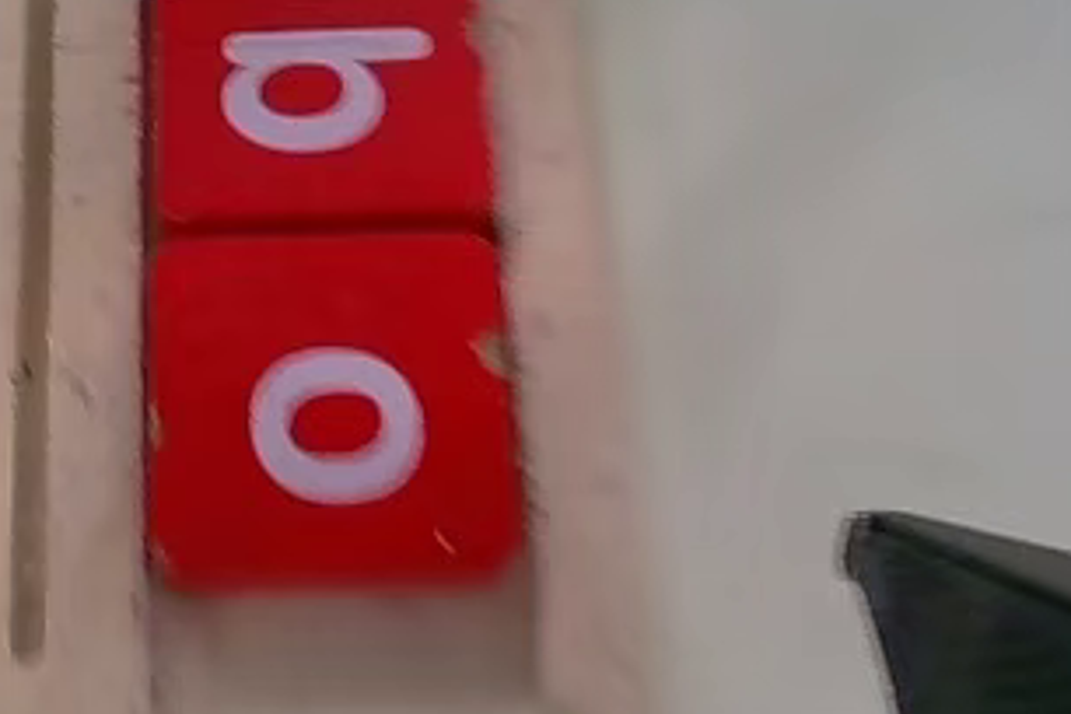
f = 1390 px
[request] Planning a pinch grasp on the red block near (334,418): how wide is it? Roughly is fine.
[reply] Approximately 3 cm.
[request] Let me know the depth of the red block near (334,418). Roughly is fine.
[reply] Approximately 12 cm.
